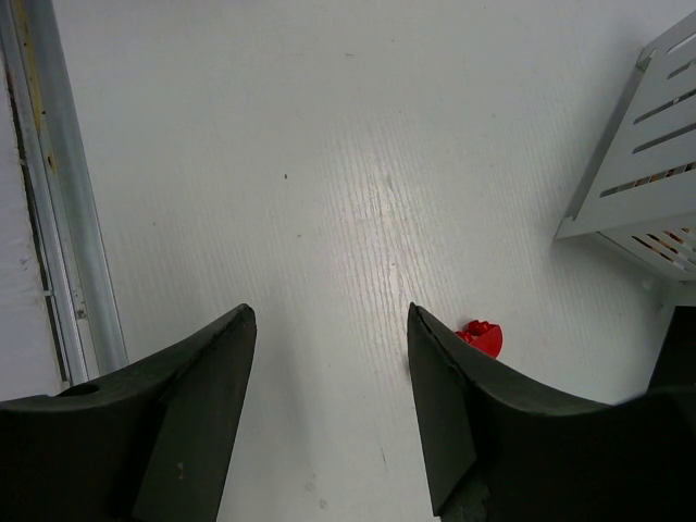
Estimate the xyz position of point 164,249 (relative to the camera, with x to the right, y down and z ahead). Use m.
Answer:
(-0.130, -0.012, 0.299)

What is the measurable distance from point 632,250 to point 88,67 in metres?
0.416

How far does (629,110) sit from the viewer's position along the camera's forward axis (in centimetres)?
32.5

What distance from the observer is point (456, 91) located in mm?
333

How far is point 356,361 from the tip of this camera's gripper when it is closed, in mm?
168

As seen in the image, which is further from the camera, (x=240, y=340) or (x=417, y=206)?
(x=417, y=206)

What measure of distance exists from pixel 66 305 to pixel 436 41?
33.7 cm

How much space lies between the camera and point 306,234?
1.021 ft

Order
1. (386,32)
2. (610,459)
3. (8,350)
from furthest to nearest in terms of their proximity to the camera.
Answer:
1. (386,32)
2. (8,350)
3. (610,459)

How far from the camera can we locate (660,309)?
0.339 meters

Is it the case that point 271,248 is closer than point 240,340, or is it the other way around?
point 240,340

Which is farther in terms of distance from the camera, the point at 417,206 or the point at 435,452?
the point at 417,206

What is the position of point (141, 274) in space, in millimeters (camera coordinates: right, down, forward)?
(-144, 5, 296)

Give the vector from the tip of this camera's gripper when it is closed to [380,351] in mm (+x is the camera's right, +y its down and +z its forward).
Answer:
(29, 45, 161)

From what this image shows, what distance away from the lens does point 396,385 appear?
0.310 meters

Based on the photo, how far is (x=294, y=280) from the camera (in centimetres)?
30.8

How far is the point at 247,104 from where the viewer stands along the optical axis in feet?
1.028

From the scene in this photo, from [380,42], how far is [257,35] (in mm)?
94

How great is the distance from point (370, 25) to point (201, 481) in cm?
33.5

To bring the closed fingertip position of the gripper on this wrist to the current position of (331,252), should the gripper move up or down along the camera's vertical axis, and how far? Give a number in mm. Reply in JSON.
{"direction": "up", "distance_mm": 27}

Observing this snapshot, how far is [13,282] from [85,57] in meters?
0.166

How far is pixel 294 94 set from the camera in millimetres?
318

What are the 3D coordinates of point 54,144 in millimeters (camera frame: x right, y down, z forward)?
(-212, -89, 304)

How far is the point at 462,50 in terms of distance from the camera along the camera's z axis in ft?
1.102

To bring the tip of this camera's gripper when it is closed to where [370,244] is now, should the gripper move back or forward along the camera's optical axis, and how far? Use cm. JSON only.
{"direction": "forward", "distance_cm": 16.7}

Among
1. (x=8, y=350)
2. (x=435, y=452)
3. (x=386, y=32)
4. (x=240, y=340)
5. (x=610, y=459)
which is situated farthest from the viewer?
(x=386, y=32)

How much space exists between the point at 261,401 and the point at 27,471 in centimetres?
26.0
